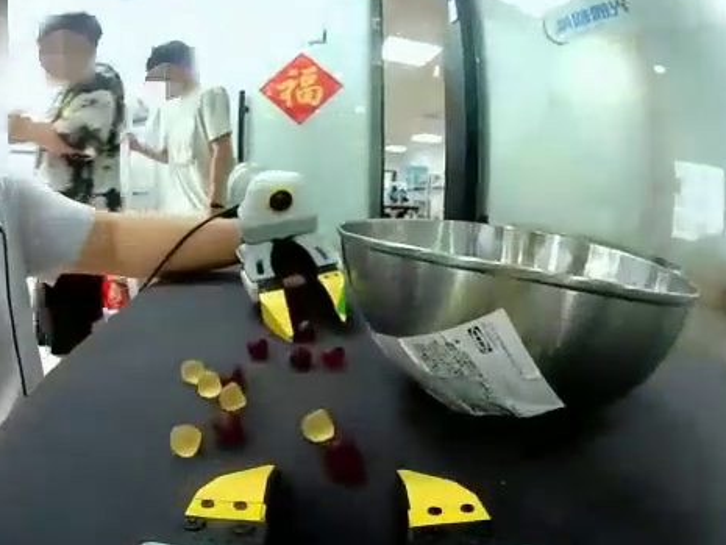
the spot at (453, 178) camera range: 91 cm
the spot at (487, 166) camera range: 84 cm
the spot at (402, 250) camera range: 11 cm
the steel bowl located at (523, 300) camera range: 8 cm
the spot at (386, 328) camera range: 13 cm
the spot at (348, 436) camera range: 14 cm
